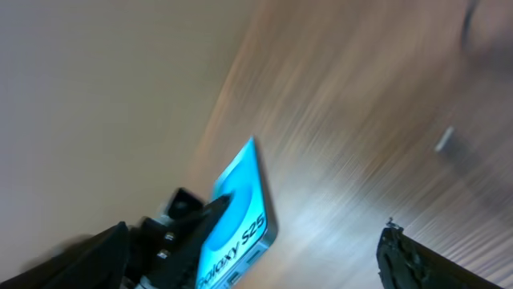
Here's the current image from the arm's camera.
Moving straight along its axis, the tool tip reaches the level of the phone after 4.6 cm.
Centering the tool tip on the phone calls for a sideways translation of 0.7 cm to the left.
